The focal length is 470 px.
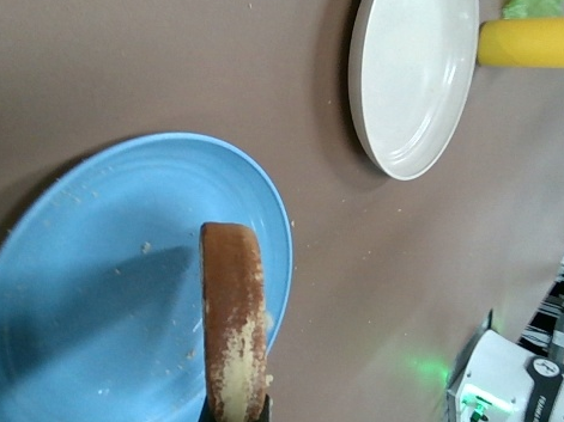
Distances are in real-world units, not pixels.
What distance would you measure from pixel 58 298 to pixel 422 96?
370mm

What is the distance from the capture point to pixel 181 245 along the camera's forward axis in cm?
27.5

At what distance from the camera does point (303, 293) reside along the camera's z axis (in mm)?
392

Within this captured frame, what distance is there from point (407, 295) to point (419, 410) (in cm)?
26.4

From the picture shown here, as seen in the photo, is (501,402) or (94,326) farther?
(501,402)

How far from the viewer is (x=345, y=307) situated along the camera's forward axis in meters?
0.453

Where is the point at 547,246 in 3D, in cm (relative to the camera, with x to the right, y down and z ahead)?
(64.7, 8.9, 114.5)

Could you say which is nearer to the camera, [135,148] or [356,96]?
[135,148]

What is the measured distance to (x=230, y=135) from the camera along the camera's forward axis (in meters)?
0.293

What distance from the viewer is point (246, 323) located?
133mm

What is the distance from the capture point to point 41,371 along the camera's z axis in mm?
220

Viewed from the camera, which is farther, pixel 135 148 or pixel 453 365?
pixel 453 365

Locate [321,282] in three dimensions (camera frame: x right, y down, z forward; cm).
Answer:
(3.5, 6.4, 41.1)

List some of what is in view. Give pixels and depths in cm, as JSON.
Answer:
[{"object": "blue plate", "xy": [80, 311], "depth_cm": 23.2}, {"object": "slice", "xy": [234, 324], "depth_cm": 13.2}]

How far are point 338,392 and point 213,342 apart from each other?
0.396 metres

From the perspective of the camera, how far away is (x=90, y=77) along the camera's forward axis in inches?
8.65

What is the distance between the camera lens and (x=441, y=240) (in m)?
0.604

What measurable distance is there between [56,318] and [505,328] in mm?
1035
